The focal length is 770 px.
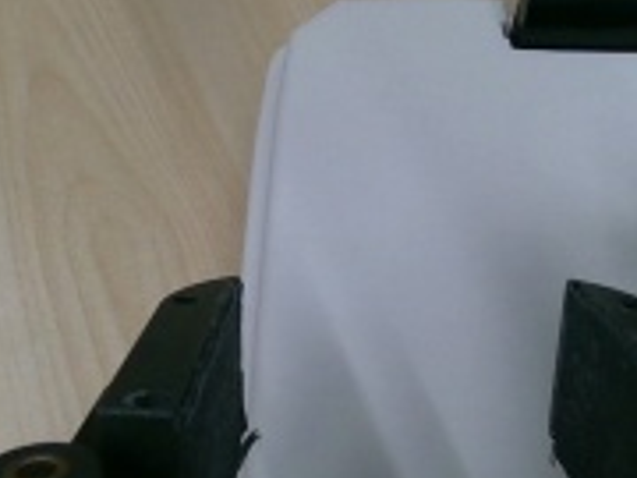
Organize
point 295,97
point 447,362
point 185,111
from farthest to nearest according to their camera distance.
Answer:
1. point 185,111
2. point 295,97
3. point 447,362

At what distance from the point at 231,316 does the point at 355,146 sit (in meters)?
0.077

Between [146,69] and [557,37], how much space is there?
105mm

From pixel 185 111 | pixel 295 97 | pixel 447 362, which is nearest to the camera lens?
pixel 447 362

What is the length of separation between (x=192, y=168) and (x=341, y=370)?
0.077 m

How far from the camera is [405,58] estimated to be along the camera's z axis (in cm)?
17.4

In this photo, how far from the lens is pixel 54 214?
188mm

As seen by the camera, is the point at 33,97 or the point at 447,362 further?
the point at 33,97

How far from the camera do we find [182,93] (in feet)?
0.672

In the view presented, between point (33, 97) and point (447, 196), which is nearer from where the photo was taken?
point (447, 196)

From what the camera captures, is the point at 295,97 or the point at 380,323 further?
the point at 295,97

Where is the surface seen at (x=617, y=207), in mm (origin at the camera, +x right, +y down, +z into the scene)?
(60, -6, 155)

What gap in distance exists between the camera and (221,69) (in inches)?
8.21

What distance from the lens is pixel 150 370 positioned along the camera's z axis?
0.079 m

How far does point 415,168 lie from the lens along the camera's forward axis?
0.524ft

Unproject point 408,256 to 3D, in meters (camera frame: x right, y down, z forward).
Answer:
(0.018, 0.004, 0.150)

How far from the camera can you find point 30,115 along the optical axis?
0.202 meters

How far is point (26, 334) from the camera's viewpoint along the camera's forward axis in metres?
0.173

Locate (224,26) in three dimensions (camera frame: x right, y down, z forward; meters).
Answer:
(-0.026, -0.058, 0.216)

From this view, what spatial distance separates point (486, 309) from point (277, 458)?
48 millimetres

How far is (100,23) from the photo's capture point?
0.217 m

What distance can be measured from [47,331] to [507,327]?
0.101 metres
